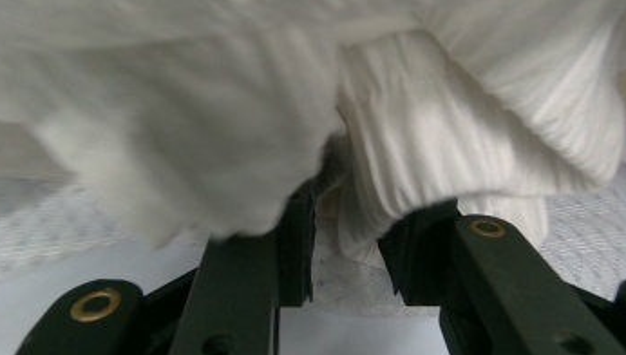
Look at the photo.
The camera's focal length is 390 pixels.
depth from camera for the garment at (404,124)
I need it in inches. Reply in plain English.
The garment at (404,124) has a depth from the camera of 3.1 in.
is the camera less than 2 in away from the spot at pixel (335,325)
Write 1 for yes and 0 for no.
0
Compare the depth of the spot at pixel (373,91) and the spot at pixel (505,346). Which is farther? Reply in plain English.
When the spot at pixel (373,91) and the spot at pixel (505,346) are compared by camera distance, the farther is the spot at pixel (373,91).
Seen from the camera, which is farther off, the spot at pixel (523,254) or the spot at pixel (46,216)? Reply in plain English.
Of the spot at pixel (523,254) and the spot at pixel (46,216), the one farther from the camera is the spot at pixel (46,216).
Looking at this photo, what's the depth of the spot at pixel (9,312), in inches? Reply in plain English.
The spot at pixel (9,312) appears at a camera distance of 4.0 in.
What's the camera's distance to the spot at pixel (491,118), in inches? Reply in plain English.
The range from the camera to the spot at pixel (491,118) is 3.2 in.
If I drew a straight line from the spot at pixel (335,325) to the garment at (404,124), how long would it be, in inches? Reply in plain English.
The vector from the spot at pixel (335,325) to the garment at (404,124) has a length of 2.3 in.
